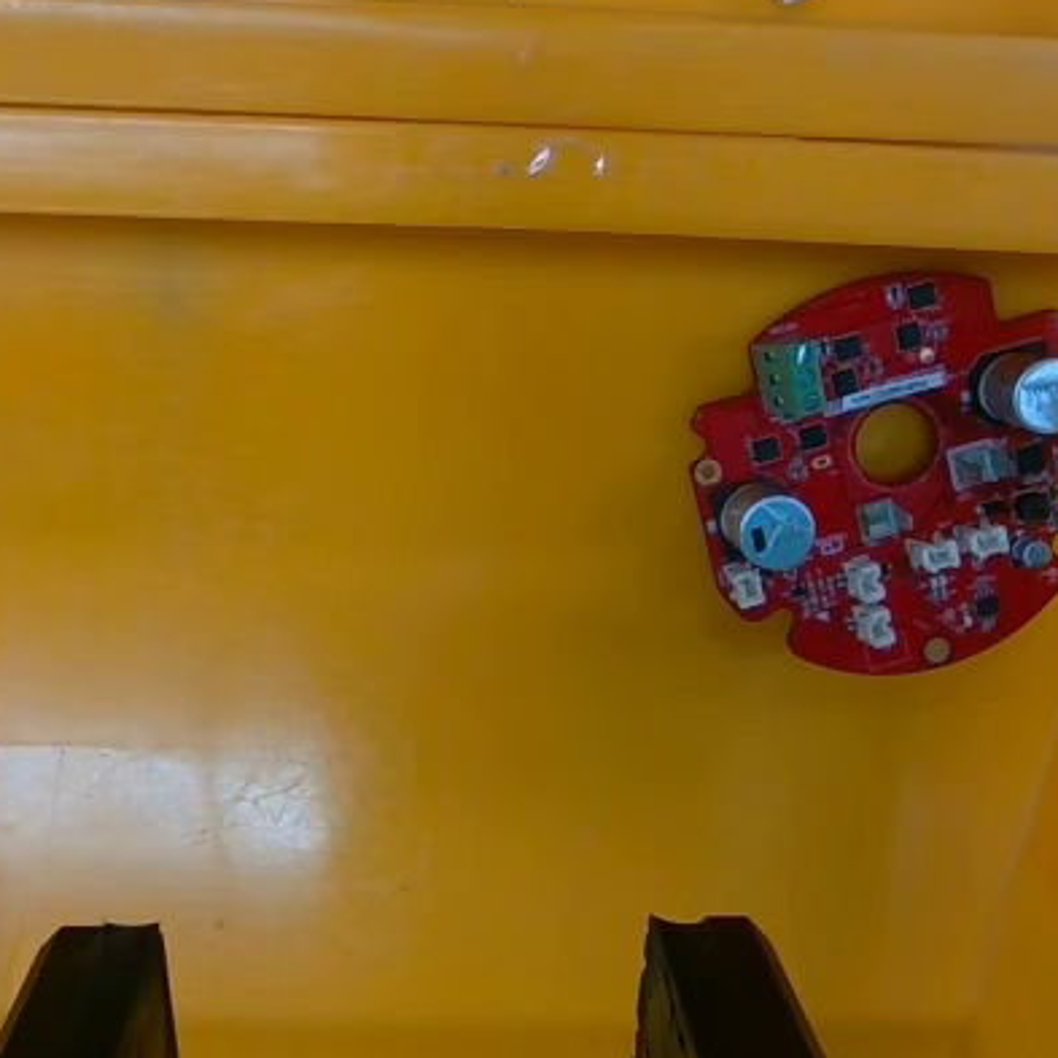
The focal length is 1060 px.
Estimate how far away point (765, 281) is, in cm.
22.8
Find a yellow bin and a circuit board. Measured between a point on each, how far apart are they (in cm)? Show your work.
Yellow bin: pixel (270, 251), depth ≈ 22.4 cm
Circuit board: pixel (975, 545), depth ≈ 23.6 cm
Difference in the image plane ≈ 16.9 cm
Depth difference = 23.6 - 22.4 = 1.2 cm
Distance = sqrt(difference in the image plane^2 + depth difference^2) = sqrt(16.9^2 + 1.2^2) = 16.9 cm
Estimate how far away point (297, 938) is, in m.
0.28
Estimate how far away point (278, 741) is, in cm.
26.4
